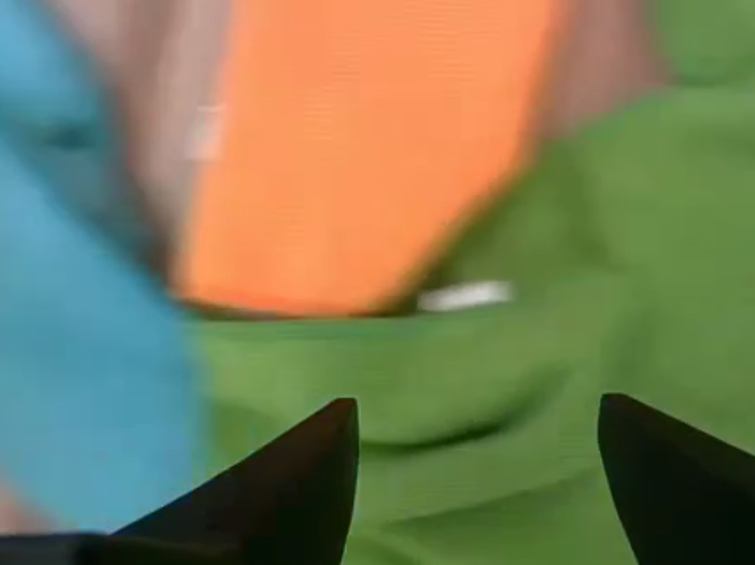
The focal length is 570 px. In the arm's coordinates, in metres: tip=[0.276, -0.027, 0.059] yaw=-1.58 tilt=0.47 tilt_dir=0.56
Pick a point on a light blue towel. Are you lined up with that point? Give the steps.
Light blue towel: pixel (13, 335)
Going straight down, the gripper lands at: (514, 395)
Gap right in the image ≈ -0.171 m
Gap up in the image ≈ 0.018 m
Image right, in the arm's axes = (cos(yaw), sin(yaw)) = (cos(-1.58), sin(-1.58)) = (-0.009, -1.000)
Image up, in the arm's axes = (-sin(yaw), cos(yaw)) = (1.000, -0.009)
Move = gap right * image right + gap up * image up = -0.171 * (-0.009, -1.000) + 0.018 * (1.000, -0.009) = (0.020, 0.171) m
New position = tip + move = (0.276, -0.027) + (0.020, 0.171) = (0.296, 0.144) m
Distance to move = sqrt(0.020^2 + 0.171^2) = 0.172 m
Lined up (within 0.02 m)? 0.172 >= 0.02, so no
